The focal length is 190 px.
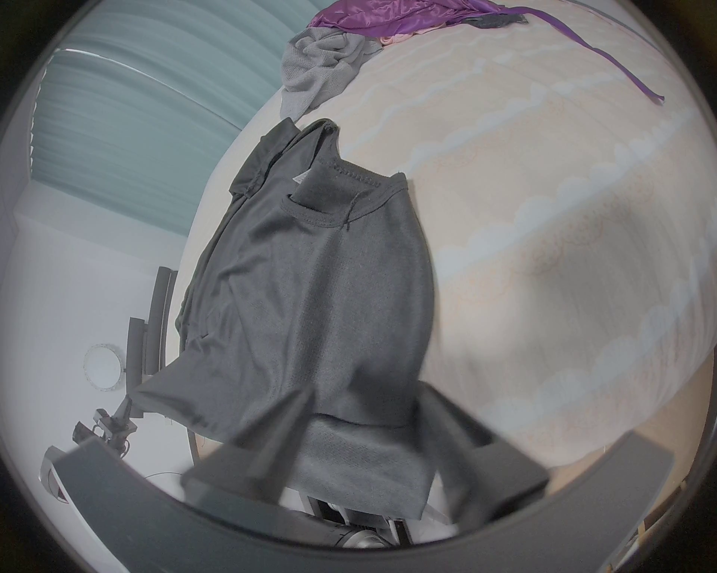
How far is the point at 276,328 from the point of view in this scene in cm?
15.8

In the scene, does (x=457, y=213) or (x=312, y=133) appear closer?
(x=457, y=213)

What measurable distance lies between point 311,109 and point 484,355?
403 millimetres

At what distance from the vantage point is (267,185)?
245mm

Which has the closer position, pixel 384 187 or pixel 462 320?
pixel 462 320

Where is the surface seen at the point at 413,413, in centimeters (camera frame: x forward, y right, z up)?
(6.9, 2.2, -5.2)

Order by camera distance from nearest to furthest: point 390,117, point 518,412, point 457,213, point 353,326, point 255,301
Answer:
point 518,412 < point 457,213 < point 353,326 < point 390,117 < point 255,301

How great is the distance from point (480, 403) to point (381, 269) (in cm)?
8.8

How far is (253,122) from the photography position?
0.71 metres

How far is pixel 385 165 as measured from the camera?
13.3cm

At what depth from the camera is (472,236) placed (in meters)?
0.09

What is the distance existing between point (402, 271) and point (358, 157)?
120 millimetres

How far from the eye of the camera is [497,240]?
8.1 centimetres

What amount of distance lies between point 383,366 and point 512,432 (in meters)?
0.07

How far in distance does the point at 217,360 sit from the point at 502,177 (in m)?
0.35

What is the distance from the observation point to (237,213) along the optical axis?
290mm

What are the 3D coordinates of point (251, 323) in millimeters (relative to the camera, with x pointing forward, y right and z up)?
(184, -111, -39)

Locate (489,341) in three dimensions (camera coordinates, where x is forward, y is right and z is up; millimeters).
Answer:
(75, 59, -25)

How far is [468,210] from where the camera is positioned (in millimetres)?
92

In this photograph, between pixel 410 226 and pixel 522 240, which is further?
pixel 410 226

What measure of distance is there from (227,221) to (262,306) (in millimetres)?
257

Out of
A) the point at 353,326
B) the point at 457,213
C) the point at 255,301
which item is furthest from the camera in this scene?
the point at 255,301

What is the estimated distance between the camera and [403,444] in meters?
0.06
